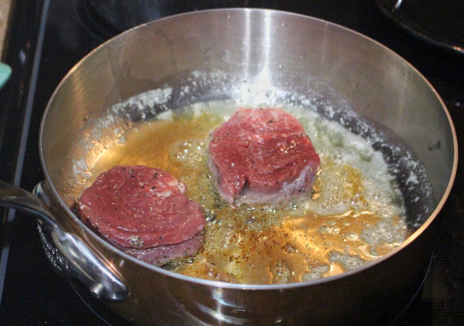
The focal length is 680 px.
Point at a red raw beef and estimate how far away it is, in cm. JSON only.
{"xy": [140, 208], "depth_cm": 43.5}
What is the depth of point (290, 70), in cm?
53.7
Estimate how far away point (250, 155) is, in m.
0.468
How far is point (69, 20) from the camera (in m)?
0.535
